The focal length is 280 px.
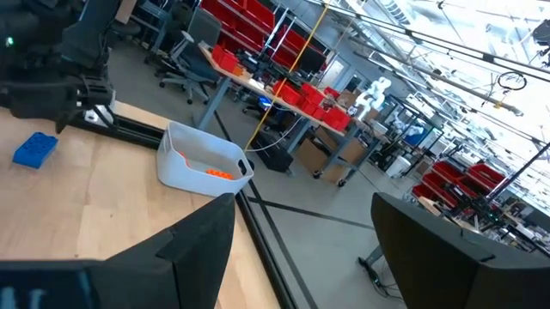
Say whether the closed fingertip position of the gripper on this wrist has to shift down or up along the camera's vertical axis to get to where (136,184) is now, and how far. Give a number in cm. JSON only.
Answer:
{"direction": "down", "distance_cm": 3.3}

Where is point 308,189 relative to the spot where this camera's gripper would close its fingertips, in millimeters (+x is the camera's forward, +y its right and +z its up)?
(3225, 370, -384)

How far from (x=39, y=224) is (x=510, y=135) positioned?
17.265 ft

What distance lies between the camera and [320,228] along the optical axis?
8.757 ft

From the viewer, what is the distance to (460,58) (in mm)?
4404

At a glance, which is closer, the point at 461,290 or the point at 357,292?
the point at 461,290

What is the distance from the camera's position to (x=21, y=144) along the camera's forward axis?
427mm

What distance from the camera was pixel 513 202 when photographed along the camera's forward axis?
3.150 metres

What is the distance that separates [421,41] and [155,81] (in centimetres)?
431.3

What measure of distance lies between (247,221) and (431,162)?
4.844 m

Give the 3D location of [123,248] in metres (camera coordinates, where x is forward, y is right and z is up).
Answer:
(0.384, -0.214, -0.130)

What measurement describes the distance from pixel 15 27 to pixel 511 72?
16.746 ft

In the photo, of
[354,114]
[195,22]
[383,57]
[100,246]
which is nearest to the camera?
[100,246]

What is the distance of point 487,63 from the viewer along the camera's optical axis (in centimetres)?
409.4

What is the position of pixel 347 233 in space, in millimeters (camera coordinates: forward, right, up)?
(2937, 756, -821)

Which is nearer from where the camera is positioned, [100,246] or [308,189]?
[100,246]

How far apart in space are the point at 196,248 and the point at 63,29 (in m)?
0.400

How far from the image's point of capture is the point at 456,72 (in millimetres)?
4528

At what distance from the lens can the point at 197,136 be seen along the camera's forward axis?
0.649 metres

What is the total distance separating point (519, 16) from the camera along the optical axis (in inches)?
129.75

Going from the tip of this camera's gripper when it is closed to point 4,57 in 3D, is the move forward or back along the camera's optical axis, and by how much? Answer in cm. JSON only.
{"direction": "forward", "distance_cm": 20.9}

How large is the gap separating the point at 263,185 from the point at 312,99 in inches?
40.50

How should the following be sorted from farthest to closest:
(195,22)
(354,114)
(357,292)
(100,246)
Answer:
(354,114)
(195,22)
(357,292)
(100,246)

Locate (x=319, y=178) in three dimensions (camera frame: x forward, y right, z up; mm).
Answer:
(3858, 596, -311)

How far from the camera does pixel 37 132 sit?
43.9cm

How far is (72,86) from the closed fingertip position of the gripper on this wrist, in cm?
39.2

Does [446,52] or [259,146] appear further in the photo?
[446,52]
